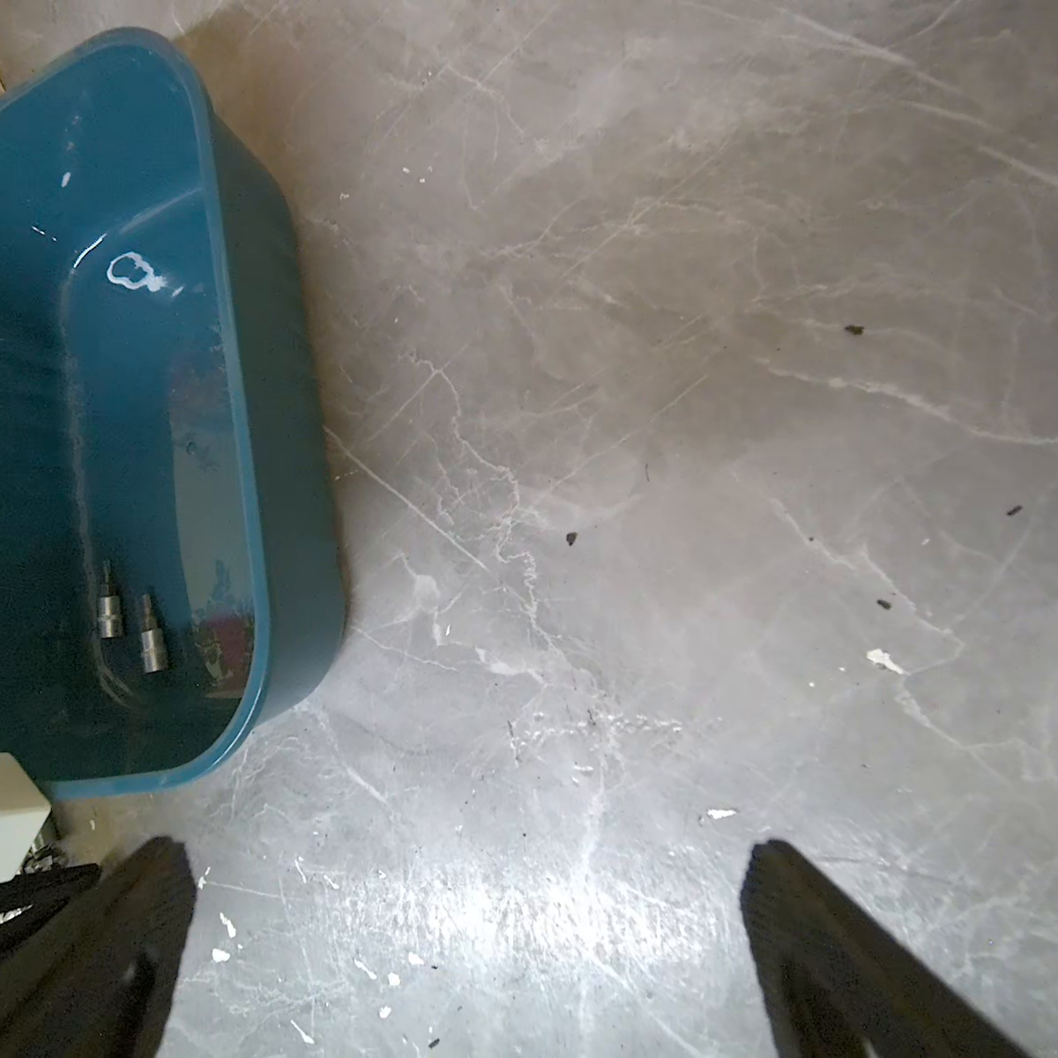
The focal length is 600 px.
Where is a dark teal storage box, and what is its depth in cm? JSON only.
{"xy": [106, 343], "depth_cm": 29.3}
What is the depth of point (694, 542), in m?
0.203
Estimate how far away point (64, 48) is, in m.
0.319
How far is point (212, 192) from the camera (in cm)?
19.4
